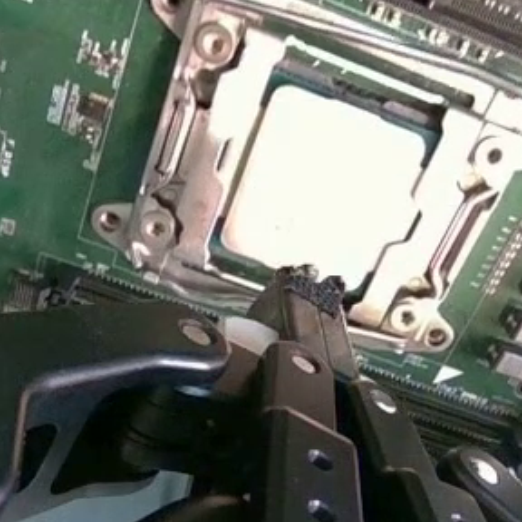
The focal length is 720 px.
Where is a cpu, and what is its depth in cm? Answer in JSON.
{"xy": [328, 182], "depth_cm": 17.1}
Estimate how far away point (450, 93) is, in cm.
16.6
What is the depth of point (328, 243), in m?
0.179
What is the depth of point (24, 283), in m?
0.198
